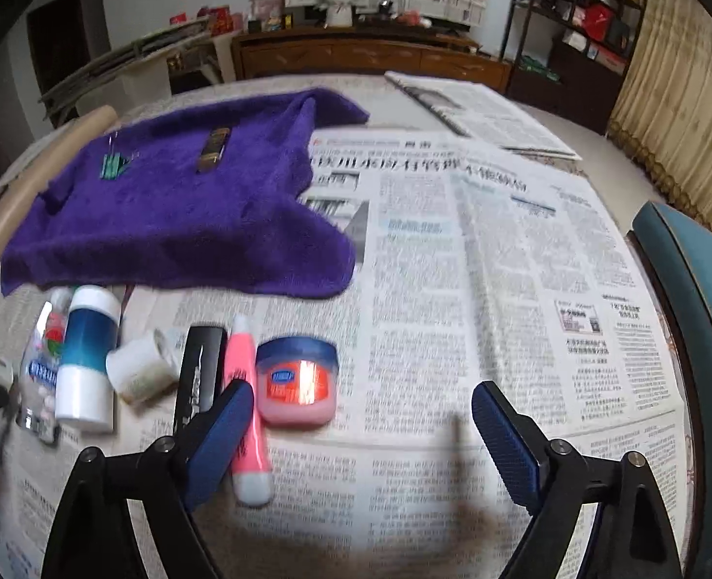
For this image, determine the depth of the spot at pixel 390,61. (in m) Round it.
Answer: roughly 1.50 m
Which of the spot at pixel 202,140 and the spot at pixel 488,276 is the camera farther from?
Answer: the spot at pixel 202,140
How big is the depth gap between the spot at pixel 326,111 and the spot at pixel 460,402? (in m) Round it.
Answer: roughly 0.13 m
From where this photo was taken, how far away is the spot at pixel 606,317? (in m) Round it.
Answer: roughly 0.15 m
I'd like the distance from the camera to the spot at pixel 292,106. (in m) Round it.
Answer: roughly 0.24 m
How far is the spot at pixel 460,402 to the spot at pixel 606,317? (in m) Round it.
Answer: roughly 0.13 m
